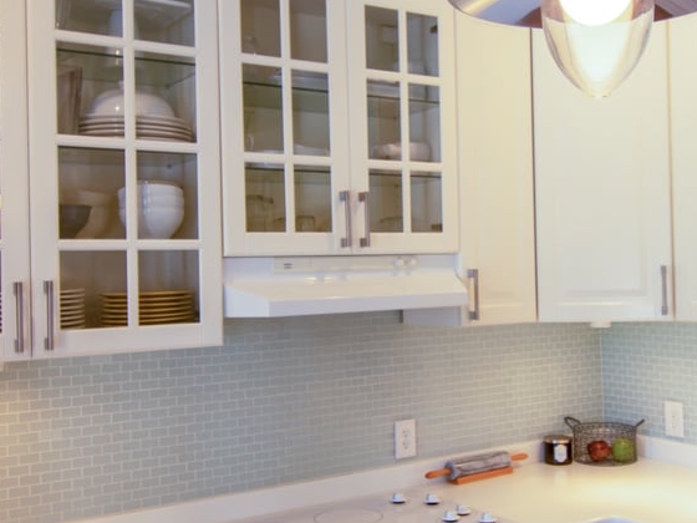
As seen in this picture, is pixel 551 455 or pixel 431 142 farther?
pixel 551 455

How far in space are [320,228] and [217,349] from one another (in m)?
0.47

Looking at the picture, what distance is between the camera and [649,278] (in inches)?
97.9

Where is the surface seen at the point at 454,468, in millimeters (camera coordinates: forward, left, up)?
(2713, -343, -664)

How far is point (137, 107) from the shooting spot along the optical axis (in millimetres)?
2030

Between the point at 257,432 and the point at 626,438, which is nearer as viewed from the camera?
the point at 257,432

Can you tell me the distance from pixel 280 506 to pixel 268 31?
1.30 metres

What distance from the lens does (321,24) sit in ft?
7.43

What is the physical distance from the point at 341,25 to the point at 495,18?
110cm

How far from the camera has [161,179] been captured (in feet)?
6.76

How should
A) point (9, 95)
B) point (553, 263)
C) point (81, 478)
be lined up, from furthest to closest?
point (553, 263)
point (81, 478)
point (9, 95)

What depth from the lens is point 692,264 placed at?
2.39 metres

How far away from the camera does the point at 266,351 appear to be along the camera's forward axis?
2.47 metres

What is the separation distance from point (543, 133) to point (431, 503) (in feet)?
3.83

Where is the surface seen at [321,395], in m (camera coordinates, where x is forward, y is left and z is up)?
(2.57, 0.08, -0.40)

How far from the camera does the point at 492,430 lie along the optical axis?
9.57 feet

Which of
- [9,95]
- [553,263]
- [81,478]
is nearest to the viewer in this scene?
[9,95]

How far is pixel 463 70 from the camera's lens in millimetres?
2509

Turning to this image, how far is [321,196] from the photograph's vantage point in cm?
224

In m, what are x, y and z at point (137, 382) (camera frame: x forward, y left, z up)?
(2.28, 0.54, -0.32)

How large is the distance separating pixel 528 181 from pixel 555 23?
1.51 metres

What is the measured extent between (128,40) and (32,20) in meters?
0.21
